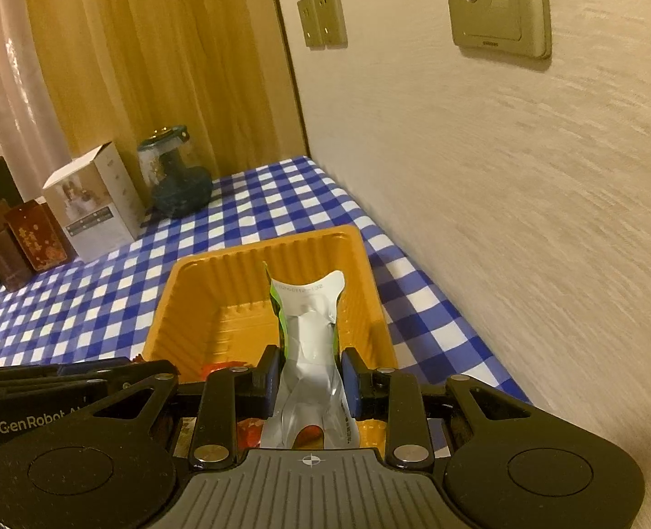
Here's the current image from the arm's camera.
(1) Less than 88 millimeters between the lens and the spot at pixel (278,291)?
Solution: No
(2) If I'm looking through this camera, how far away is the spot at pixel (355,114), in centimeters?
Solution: 42.4 centimeters
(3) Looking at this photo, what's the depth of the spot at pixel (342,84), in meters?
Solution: 0.425 meters
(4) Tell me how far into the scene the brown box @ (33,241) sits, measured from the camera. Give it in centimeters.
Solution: 51.7 centimeters
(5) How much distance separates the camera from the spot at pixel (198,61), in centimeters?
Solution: 55.3 centimeters
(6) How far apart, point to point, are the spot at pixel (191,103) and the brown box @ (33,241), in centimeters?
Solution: 44.5 centimeters
